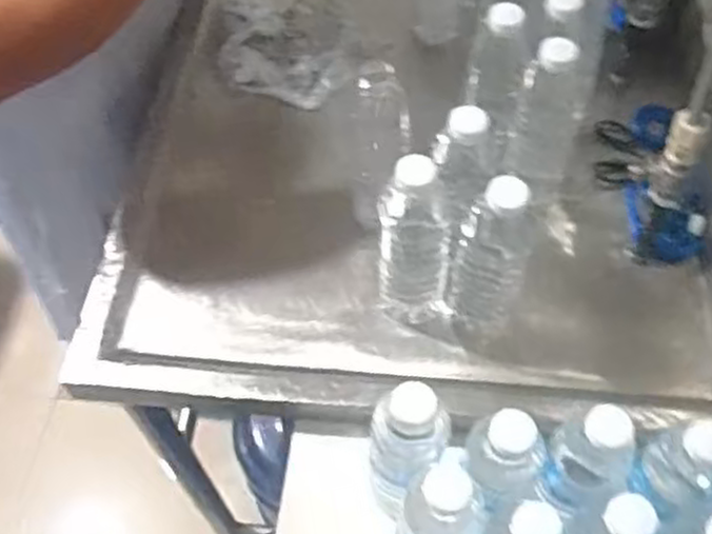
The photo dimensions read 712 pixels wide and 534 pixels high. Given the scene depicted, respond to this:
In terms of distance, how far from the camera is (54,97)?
105.9 cm

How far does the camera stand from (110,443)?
1788mm

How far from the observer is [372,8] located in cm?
101.5

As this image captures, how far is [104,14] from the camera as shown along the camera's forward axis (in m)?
0.69

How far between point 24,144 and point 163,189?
0.26 m

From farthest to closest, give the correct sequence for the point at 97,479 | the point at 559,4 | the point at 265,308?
the point at 97,479
the point at 265,308
the point at 559,4

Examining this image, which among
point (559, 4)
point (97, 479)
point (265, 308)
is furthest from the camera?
point (97, 479)

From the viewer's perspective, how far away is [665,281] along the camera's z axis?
817mm

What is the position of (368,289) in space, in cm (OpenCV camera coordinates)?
(1.3, 2.2, 83.1)

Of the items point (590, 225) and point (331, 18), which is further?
point (331, 18)

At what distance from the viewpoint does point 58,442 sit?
1.78m

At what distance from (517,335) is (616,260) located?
0.482 ft

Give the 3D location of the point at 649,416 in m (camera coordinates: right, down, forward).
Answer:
(0.263, 0.134, 0.713)

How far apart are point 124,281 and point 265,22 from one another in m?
0.39

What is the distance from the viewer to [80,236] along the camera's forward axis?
1.16 m

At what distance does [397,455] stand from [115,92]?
2.232 ft

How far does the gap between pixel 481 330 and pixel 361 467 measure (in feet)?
0.57

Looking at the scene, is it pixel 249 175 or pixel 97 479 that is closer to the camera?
pixel 249 175

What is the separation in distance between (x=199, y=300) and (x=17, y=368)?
1.14 meters

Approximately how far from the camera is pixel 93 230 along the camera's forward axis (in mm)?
1140

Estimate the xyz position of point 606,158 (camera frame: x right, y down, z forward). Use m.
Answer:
(0.284, -0.123, 0.895)

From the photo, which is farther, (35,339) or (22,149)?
(35,339)

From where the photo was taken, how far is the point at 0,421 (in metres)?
1.77
